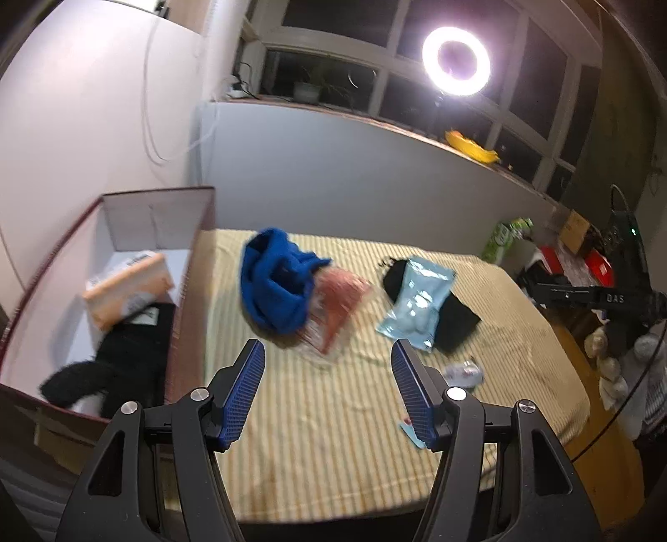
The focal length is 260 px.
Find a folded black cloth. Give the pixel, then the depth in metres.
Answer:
[457,323], 0.311 metres

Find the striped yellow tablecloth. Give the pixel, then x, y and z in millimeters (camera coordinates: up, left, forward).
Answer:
(334, 438), at (-140, -5, 193)

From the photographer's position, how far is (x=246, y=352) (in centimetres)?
10.3

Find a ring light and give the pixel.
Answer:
(455, 61)

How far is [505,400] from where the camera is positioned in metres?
0.242

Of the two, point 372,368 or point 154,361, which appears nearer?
point 154,361

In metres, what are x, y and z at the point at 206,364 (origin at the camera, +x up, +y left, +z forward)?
(-0.085, 0.119, 0.221)

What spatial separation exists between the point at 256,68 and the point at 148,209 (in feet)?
3.809

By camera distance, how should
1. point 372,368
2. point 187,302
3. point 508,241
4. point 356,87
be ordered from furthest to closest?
point 356,87 > point 508,241 > point 372,368 > point 187,302

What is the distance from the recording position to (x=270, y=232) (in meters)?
0.293

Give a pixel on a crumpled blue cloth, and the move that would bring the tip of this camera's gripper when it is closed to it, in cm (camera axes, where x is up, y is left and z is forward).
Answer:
(275, 288), offset (2.4, 5.1, 11.4)

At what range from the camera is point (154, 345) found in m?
0.198

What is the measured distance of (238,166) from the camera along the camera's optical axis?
2.119 ft

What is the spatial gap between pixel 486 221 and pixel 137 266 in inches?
41.59

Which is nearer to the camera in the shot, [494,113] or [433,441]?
[433,441]

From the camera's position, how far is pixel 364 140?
25.22 inches

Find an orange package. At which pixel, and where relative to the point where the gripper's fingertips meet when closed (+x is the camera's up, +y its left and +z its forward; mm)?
(129,288), offset (24, 197, 70)

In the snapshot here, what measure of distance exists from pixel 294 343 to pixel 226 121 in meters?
0.616

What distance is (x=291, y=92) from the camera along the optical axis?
1075mm

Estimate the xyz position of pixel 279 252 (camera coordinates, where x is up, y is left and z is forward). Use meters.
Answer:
(0.025, 0.050, 0.253)

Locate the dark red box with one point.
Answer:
[196, 267]

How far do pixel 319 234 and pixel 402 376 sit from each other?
74.3cm

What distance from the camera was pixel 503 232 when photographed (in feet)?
2.745
